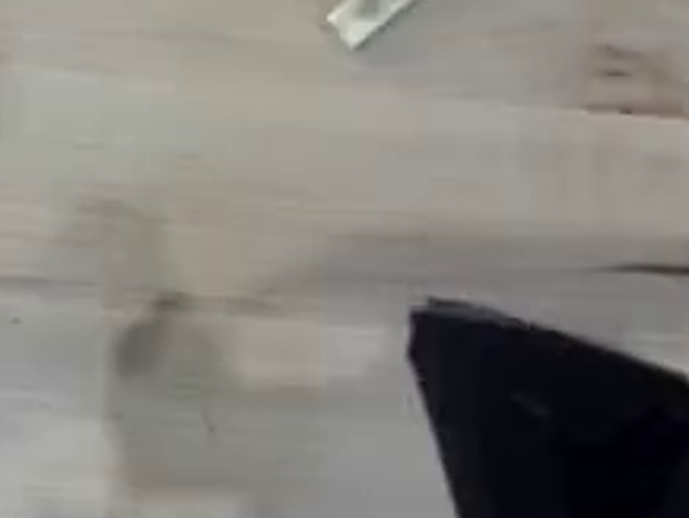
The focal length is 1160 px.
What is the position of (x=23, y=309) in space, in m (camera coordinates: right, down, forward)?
(-0.126, 0.020, 0.445)

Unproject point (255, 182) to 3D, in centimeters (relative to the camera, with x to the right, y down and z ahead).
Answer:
(-3.5, -3.0, 45.6)

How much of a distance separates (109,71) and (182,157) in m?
0.045

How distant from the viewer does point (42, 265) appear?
1.464ft

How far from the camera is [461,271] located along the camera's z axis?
18.18 inches

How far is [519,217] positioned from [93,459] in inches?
7.44

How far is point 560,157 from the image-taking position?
468 mm

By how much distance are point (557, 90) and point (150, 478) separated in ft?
0.712

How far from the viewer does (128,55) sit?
0.453 metres

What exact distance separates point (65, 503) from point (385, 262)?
0.156 m

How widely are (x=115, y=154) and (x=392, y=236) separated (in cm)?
11.2

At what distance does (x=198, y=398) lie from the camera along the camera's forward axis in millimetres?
450

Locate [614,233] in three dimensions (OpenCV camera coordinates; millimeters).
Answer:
(100, -10, 468)

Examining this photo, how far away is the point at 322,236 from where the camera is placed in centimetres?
45.7

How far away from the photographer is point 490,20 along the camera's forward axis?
18.42 inches

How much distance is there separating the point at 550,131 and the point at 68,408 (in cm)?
21.5

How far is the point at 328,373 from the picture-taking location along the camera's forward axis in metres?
0.455

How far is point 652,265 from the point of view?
469 millimetres
